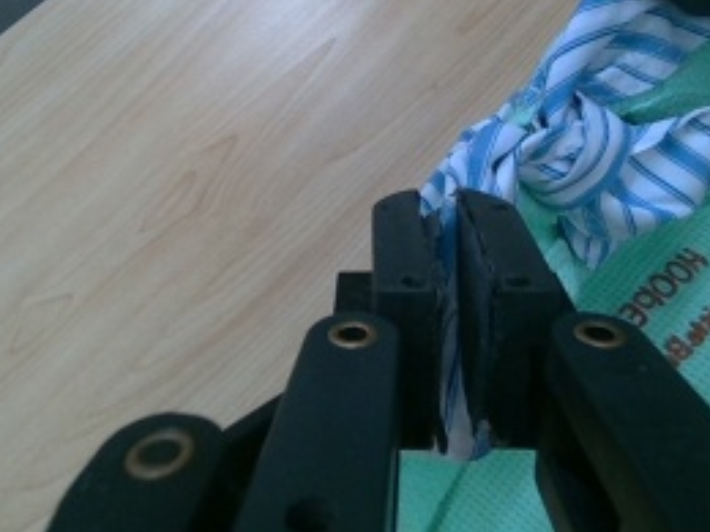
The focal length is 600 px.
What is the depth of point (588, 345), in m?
0.067
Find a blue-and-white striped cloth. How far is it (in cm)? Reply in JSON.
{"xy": [623, 175], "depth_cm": 14.4}
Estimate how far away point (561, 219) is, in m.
0.151
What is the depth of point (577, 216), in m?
0.147
